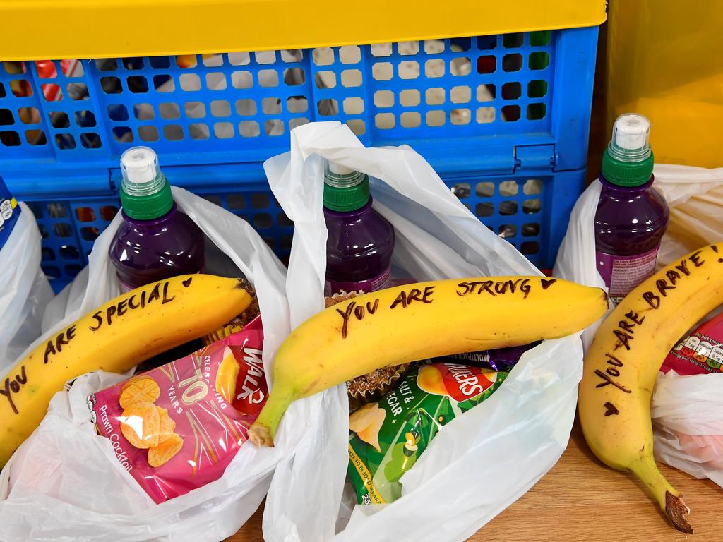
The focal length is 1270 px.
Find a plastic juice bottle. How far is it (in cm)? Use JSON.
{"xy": [628, 209], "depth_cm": 81.8}
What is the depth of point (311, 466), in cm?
73.3
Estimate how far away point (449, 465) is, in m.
0.724
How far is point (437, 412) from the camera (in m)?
0.746
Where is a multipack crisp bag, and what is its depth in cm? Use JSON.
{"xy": [186, 414], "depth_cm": 72.5}
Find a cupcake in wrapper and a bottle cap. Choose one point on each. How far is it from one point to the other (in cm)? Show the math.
Cupcake in wrapper: at (371, 380), depth ≈ 77.5 cm
Bottle cap: at (629, 152), depth ≈ 78.6 cm
Gap in the image plane ≈ 21.2 cm
Depth gap = 78.6 − 77.5 = 1.1 cm
Total distance = √(gap in the image plane² + depth gap²) = √(21.2² + 1.1²) = 21.2 cm
